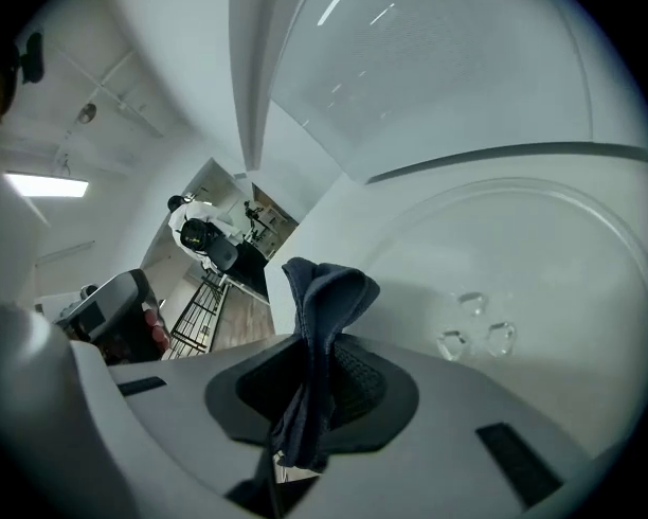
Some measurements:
**Question:** Please identify which of the point at (365, 147) and the point at (340, 325) is nearest the camera.
**Answer:** The point at (340, 325).

**Question:** How far away does the point at (363, 182) sit from the point where this was shot in centimetres?
**Answer:** Around 33.2 centimetres.

**Question:** what is distance of the point at (282, 312) to the camera
Give it in centimetres.
**Answer:** Around 25.0 centimetres.

**Question:** Any idea how far the point at (445, 204) is from the point at (365, 147) in centimetres?
**Answer:** Around 15.7 centimetres.

**Question:** Is the point at (321, 350) further away from the camera than the point at (445, 204)?
**Answer:** No.

**Question:** How far away from the viewer does the point at (428, 253) sit in centimetres?
**Answer:** Around 12.3 centimetres.

